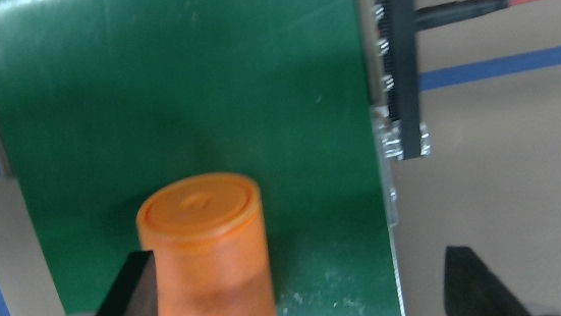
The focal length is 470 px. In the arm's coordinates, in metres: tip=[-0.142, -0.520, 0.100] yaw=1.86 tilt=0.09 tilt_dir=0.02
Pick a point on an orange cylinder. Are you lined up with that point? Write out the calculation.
Orange cylinder: at (201, 224)
Going straight down, the gripper lands at: (291, 206)
Error right in the picture ~ -0.032 m
Error up in the picture ~ 0.011 m (measured parallel to the ground, though from here the point appears below the landing spot)
Picture right, in the arm's axes = (cos(yaw), sin(yaw)) = (cos(1.86), sin(1.86)) = (-0.285, 0.958)
Picture up, in the arm's axes = (-sin(yaw), cos(yaw)) = (-0.958, -0.285)
Move = error right * picture right + error up * picture up = -0.032 * (-0.285, 0.958) + 0.011 * (-0.958, -0.285) = (-0.001, -0.034) m
Goal = tip + move = (-0.142, -0.520) + (-0.001, -0.034) = (-0.143, -0.554) m
Length of the move = sqrt((-0.001)**2 + (-0.034)**2) = 0.034 m
Lined up (within 0.02 m)? 0.034 >= 0.02, so no
